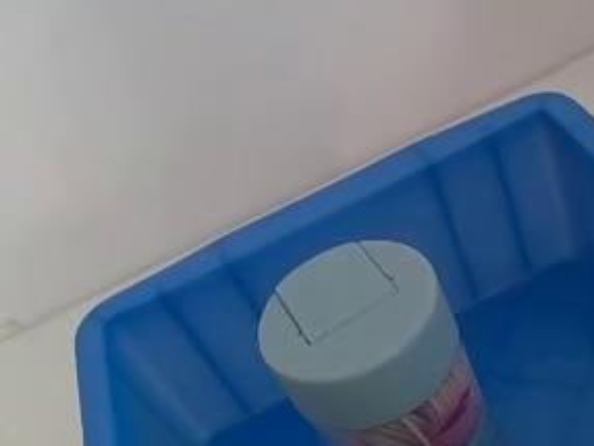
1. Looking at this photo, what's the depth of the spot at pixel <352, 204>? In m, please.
About 0.266 metres.
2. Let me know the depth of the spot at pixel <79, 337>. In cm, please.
About 26.3 centimetres.
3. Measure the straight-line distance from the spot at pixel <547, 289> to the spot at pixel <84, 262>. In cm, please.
About 21.7 centimetres.
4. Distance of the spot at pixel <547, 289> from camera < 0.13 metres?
No.
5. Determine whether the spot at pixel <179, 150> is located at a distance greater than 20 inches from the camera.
No.
